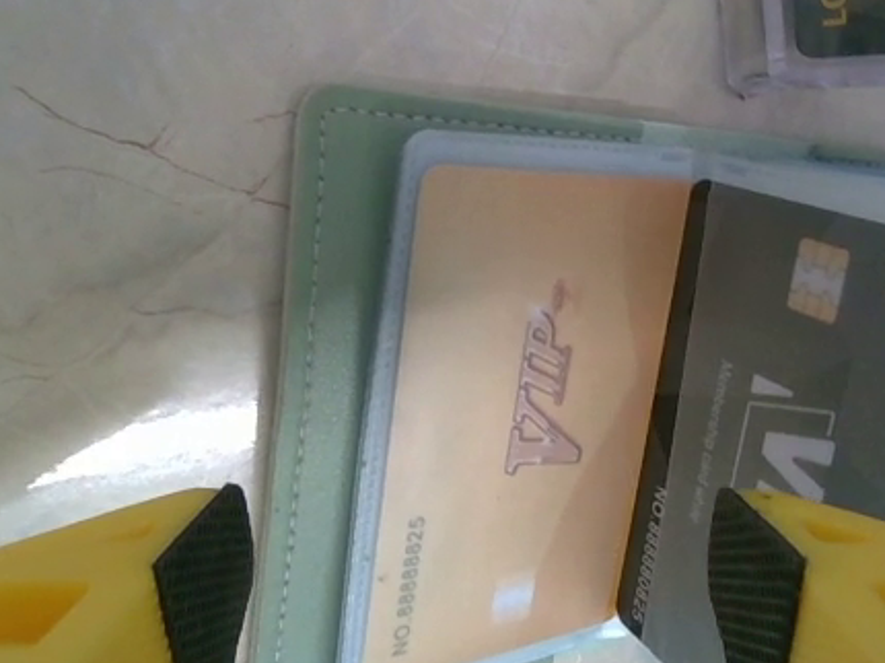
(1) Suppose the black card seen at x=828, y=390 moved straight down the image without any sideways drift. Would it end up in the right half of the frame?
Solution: Yes.
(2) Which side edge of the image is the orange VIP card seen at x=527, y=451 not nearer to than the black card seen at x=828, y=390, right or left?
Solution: Right.
